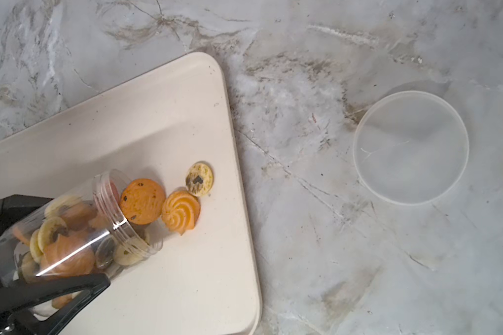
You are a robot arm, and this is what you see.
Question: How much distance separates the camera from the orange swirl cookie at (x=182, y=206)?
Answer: ~0.317 m

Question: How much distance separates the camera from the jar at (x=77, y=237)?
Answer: ~0.263 m

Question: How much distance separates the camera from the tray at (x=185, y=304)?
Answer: ~0.318 m

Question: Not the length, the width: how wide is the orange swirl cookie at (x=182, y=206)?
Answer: ~0.035 m

